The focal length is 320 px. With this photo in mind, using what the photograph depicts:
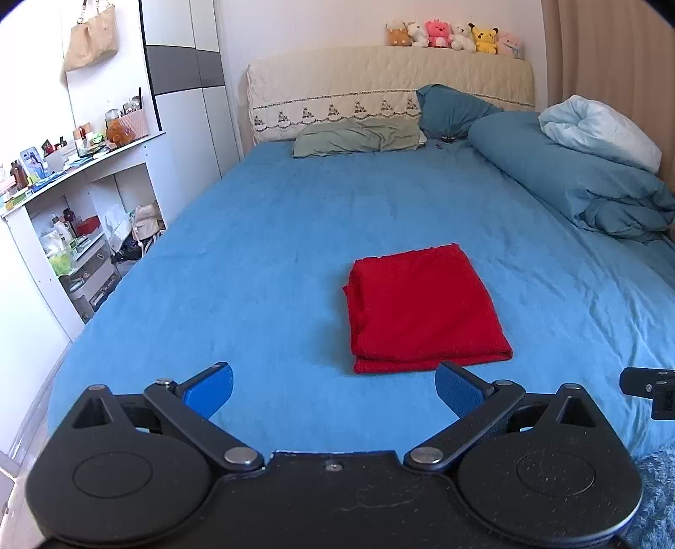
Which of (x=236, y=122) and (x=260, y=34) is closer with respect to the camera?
(x=260, y=34)

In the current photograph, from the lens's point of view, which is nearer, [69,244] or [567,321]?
[567,321]

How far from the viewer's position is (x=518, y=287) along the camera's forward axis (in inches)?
19.74

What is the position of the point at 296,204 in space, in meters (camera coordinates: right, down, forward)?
(-0.121, -0.270, 0.910)

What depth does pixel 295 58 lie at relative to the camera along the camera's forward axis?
1.510 metres

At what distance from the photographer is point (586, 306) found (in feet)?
1.436

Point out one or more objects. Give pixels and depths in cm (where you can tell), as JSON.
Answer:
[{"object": "blue bed sheet", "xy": [253, 254], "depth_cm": 69.2}, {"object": "blue rug", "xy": [658, 498]}, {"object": "red garment", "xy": [422, 308], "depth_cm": 45.6}, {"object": "rolled blue duvet", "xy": [570, 178], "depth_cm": 63.0}]

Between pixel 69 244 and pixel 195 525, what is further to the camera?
pixel 69 244

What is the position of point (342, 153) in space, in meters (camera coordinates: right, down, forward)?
(0.025, -0.673, 1.394)

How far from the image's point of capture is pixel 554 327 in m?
0.416

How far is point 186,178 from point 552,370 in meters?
1.487

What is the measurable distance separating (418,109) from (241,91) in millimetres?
1141

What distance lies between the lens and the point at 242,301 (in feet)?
1.819

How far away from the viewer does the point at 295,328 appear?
19.10 inches

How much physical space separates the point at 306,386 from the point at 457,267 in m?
0.324

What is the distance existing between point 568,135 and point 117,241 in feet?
5.694

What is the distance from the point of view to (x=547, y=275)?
1.704 ft

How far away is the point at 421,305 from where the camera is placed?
0.461 meters
